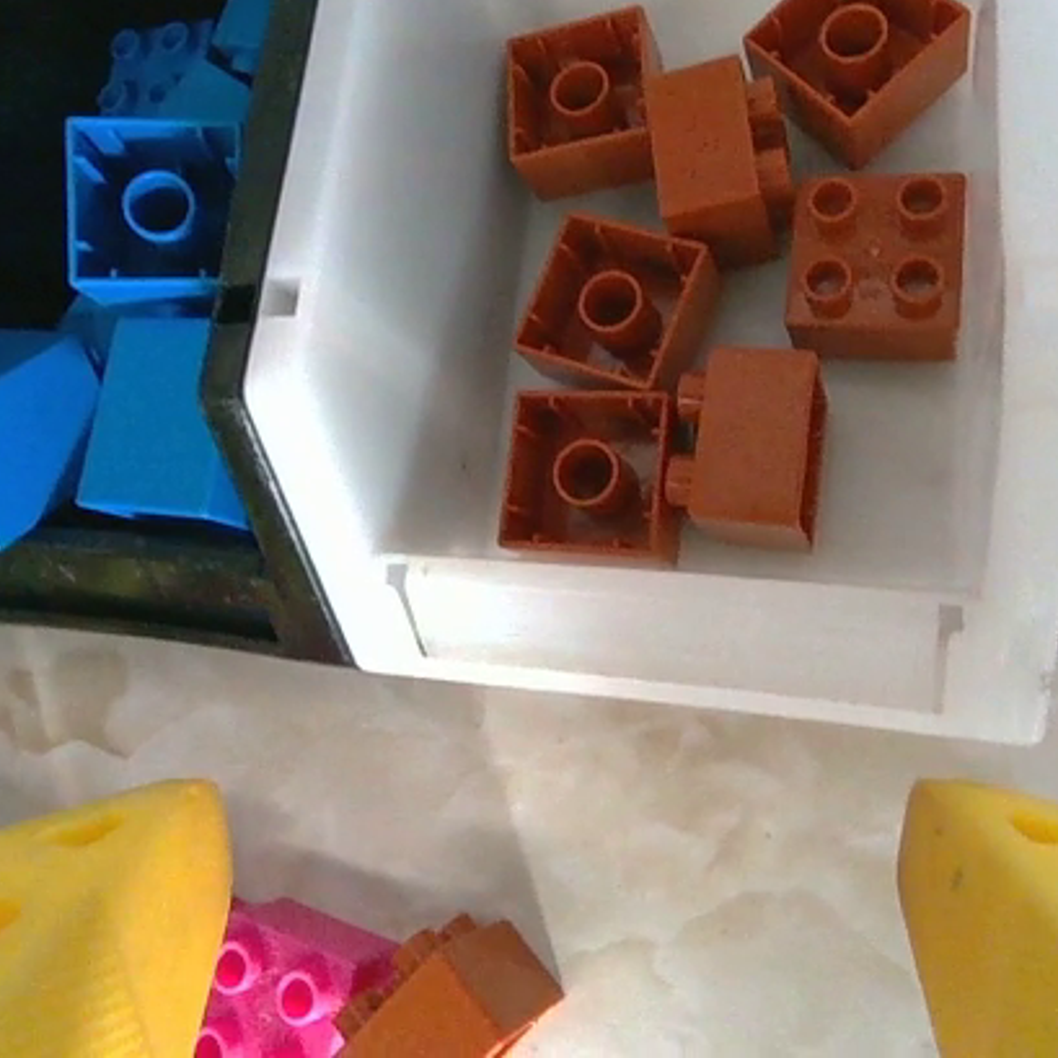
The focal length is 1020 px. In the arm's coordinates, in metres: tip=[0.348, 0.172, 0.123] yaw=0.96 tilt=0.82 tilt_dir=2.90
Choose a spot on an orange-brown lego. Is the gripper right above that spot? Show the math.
Orange-brown lego: pixel (860, 47)
Where the gripper would land: (772, 795)
Offset right in the image ≈ 0.030 m
Offset up in the image ≈ 0.147 m
Image right, in the arm's axes = (cos(yaw), sin(yaw)) = (cos(0.96), sin(0.96)) = (0.574, 0.819)
Image up, in the arm's axes = (-sin(yaw), cos(yaw)) = (-0.819, 0.574)
Move = offset right × image right + offset up × image up = 0.030 × (0.574, 0.819) + 0.147 × (-0.819, 0.574) = (-0.103, 0.109) m
New position = tip + move = (0.348, 0.172) + (-0.103, 0.109) = (0.245, 0.281) m
Distance to move = √((-0.103)² + 0.109²) = 0.150 m
Lined up (within 0.02 m)? 0.150 ≥ 0.02, so no
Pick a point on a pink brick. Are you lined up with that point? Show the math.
Pink brick: pixel (291, 966)
Where the gripper would land: (772, 795)
Offset right in the image ≈ -0.092 m
Offset up in the image ≈ -0.032 m
Image right, in the arm's axes = (cos(yaw), sin(yaw)) = (cos(0.96), sin(0.96)) = (0.574, 0.819)
Image up, in the arm's axes = (-sin(yaw), cos(yaw)) = (-0.819, 0.574)
Move = offset right × image right + offset up × image up = -0.092 × (0.574, 0.819) + (-0.032) × (-0.819, 0.574) = (-0.027, -0.094) m
New position = tip + move = (0.348, 0.172) + (-0.027, -0.094) = (0.321, 0.078) m
Distance to move = √((-0.027)² + (-0.094)²) = 0.098 m
Lined up (within 0.02 m)? 0.098 ≥ 0.02, so no
